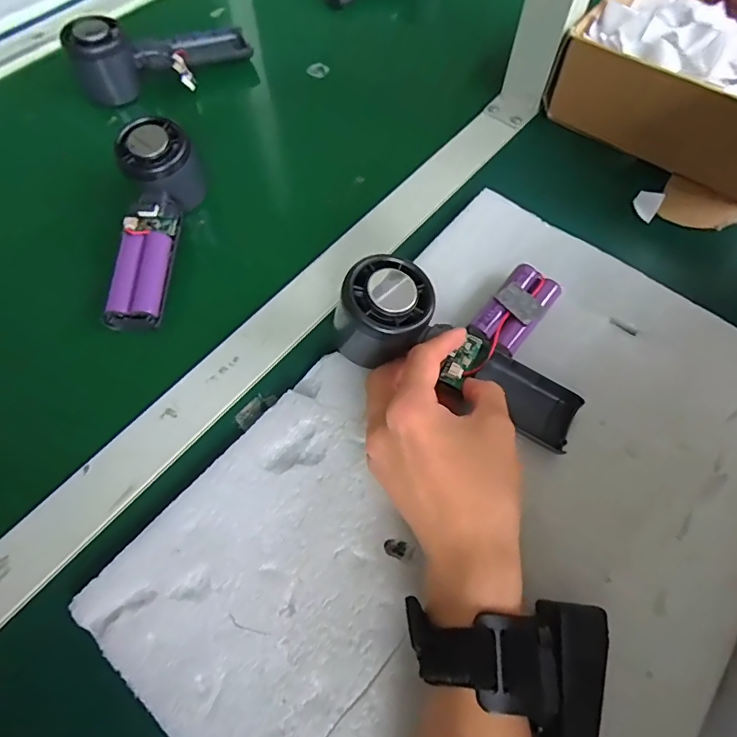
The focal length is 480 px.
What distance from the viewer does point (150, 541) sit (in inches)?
10.68

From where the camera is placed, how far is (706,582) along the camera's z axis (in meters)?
0.260

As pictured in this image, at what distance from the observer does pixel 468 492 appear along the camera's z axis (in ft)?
0.746

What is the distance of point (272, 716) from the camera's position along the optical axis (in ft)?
0.767

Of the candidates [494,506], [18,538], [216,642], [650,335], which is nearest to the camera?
[494,506]

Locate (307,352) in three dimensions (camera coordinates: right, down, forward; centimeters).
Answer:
(-4.2, -1.1, 33.4)

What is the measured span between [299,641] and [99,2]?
667 mm

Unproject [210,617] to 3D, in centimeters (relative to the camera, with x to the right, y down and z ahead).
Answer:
(-8.3, 13.1, 25.3)

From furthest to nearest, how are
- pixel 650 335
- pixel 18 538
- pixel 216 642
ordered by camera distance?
pixel 650 335, pixel 18 538, pixel 216 642

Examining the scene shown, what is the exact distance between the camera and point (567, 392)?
1.003 feet

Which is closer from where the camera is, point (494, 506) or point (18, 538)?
point (494, 506)

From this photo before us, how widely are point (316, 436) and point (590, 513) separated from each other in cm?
16.9

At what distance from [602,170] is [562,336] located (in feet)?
0.619

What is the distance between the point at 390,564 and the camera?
0.271 meters

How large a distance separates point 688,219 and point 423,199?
0.711ft

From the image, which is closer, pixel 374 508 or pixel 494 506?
pixel 494 506

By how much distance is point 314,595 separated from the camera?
261 millimetres

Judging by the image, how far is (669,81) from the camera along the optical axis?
36.7 cm

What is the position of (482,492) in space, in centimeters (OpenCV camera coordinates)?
(5.4, 5.9, 22.7)

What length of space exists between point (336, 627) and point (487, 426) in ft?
0.431

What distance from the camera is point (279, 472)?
0.290m

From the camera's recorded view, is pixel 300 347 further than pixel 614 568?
Yes

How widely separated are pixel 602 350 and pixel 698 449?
0.083 metres
